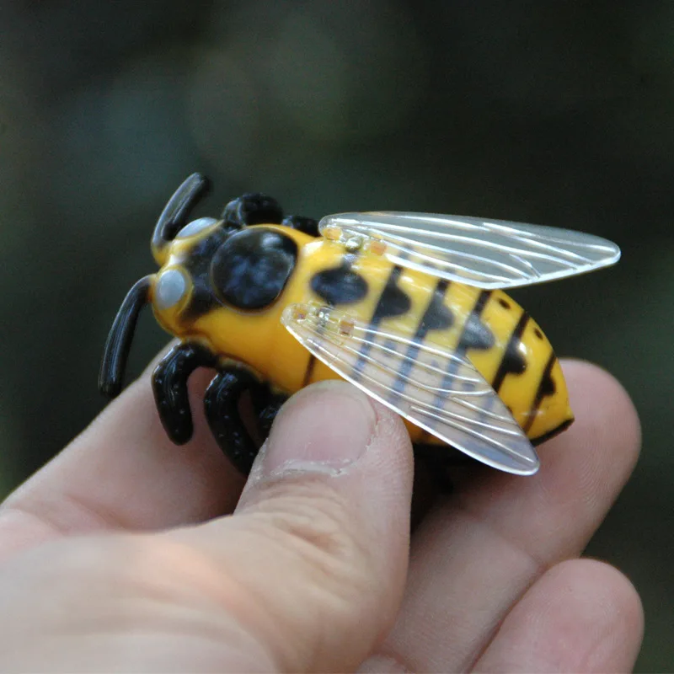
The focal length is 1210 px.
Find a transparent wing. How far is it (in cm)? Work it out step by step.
Location: (475, 247)
Edge pixels: (318, 227), (614, 262)
Size in the image = √((614 − 318)² + (262 − 227)²) = 298 px
True size ≈ 4.2 cm
Depth = focal length × true size / size in the image = 1210 × 4.2 / 298 = 17.1 cm
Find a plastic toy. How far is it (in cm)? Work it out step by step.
Location: (356, 321)
Edge pixels: (125, 300), (546, 338)
Size in the image = √((546 − 125)² + (338 − 300)²) = 423 px
True size ≈ 5.7 cm
Depth = focal length × true size / size in the image = 1210 × 5.7 / 423 = 16.3 cm
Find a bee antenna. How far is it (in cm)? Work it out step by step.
Location: (122, 338)
Edge pixels: (104, 394), (144, 276)
Size in the image = √((144 − 104)² + (394 − 276)²) = 125 px
True size ≈ 1.7 cm
Depth = focal length × true size / size in the image = 1210 × 1.7 / 125 = 16.5 cm
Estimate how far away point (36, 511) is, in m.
0.175
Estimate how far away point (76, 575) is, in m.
0.120
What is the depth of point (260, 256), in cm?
16.5
